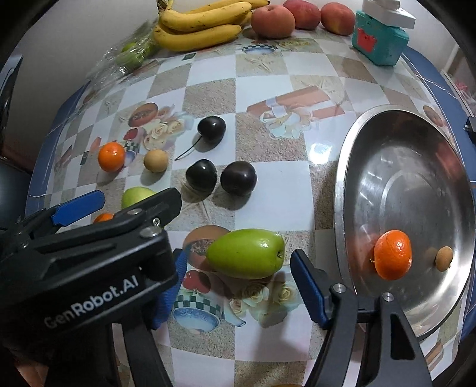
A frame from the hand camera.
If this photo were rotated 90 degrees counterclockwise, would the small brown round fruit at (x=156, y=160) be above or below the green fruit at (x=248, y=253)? Below.
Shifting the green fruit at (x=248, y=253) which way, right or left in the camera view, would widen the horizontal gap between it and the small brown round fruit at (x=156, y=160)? Right.
